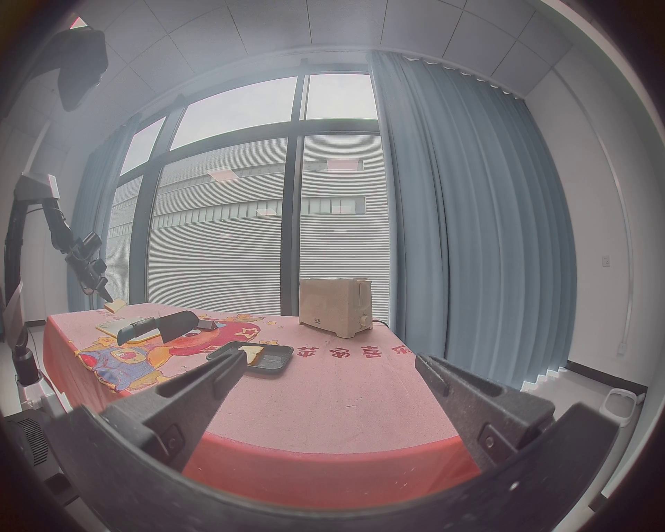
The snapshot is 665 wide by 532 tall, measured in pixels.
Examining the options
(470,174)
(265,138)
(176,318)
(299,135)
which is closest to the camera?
(176,318)

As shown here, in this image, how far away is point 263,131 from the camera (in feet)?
3.692

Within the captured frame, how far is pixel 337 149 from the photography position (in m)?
1.086

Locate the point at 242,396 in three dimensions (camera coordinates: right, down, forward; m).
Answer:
(-0.128, 0.185, 0.209)

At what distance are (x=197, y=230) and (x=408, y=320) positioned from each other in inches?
61.52

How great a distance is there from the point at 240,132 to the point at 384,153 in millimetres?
1137

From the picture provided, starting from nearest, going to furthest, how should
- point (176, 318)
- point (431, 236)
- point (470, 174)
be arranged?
point (176, 318) → point (431, 236) → point (470, 174)

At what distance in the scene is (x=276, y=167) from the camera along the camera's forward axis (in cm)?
117.4

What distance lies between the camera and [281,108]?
1185 mm

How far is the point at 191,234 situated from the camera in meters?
1.204

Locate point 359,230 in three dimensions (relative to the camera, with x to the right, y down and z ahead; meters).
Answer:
(0.163, -0.216, 1.062)

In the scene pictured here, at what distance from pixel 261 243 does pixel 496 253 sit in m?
1.454

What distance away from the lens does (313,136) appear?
109.8 cm

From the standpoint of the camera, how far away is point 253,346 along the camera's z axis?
365mm

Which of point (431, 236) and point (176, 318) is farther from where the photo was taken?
point (431, 236)

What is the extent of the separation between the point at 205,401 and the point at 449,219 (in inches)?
41.34

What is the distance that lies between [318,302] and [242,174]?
3.962 ft

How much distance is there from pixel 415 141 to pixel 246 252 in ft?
4.050

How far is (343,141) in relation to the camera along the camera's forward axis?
1.085 metres

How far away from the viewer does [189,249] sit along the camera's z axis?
120.2 centimetres

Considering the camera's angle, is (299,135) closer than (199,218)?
Yes

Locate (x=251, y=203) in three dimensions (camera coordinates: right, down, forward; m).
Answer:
(-0.571, -0.449, 1.179)
